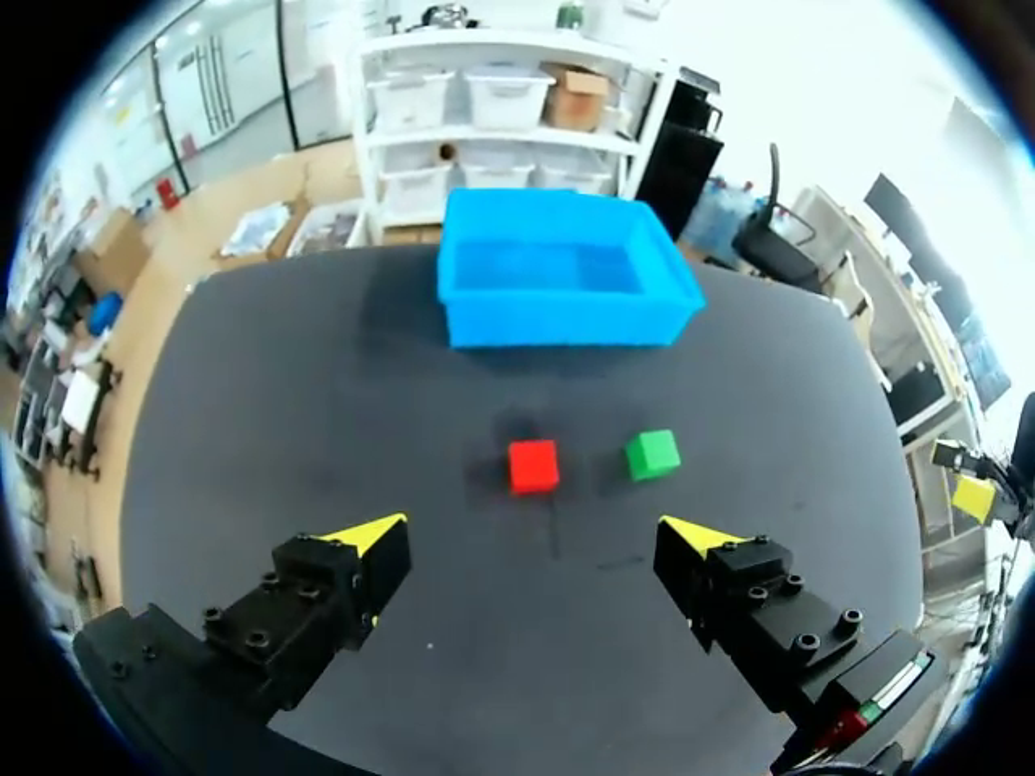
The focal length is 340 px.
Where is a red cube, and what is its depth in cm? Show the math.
Location: (534, 459)
Opposite edges: (531, 442), (536, 492)
Apparent span = √((536 − 531)² + (492 − 442)²) = 50 px
Real span ≈ 3.5 cm
Depth = focal length × real span / apparent span = 340 × 3.5 / 50 = 23.8 cm
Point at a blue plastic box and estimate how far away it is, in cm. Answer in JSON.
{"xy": [540, 267], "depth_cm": 35.8}
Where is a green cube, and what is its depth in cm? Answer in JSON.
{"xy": [652, 453], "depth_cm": 24.5}
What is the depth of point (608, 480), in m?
0.260
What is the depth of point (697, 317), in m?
0.366
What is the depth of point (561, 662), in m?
0.189
